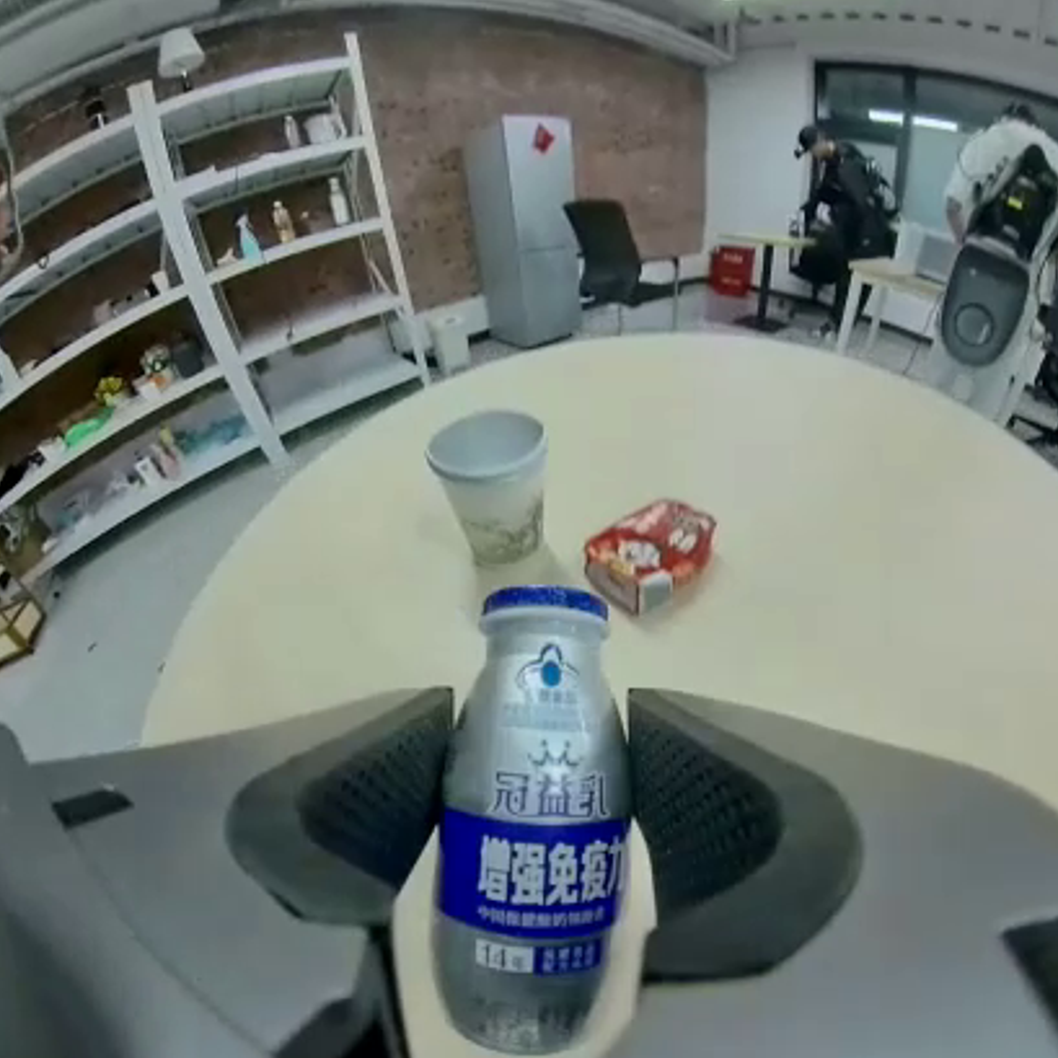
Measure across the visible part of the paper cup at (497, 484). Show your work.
Physical span ≈ 6.6 cm
Opposite edges: (453, 506), (544, 463)
Span in the image = √((544 - 453)² + (506 - 463)²) = 101 px
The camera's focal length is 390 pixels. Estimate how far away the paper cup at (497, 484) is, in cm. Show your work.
Distance = focal length · physical span / span in the image = 390 · 6.6 / 101 = 25.5 cm
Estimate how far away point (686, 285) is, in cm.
416.3
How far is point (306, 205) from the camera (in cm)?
183.8
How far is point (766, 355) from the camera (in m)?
0.53
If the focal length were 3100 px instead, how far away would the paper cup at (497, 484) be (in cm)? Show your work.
Distance = focal length · physical span / span in the image = 3100 · 6.6 / 101 = 202.6 cm
